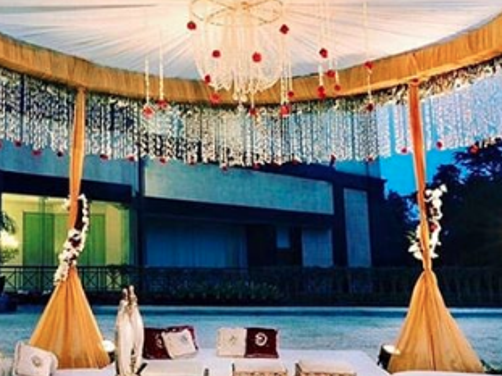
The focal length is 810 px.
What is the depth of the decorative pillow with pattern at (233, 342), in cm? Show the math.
Endpoints: (216, 342), (246, 342)
Physical span ≈ 31.3 cm
Span in the image = 246 − 216 = 30 px
Depth = focal length × physical span ÷ span in the image = 810 × 31.3 ÷ 30 = 845.1 cm
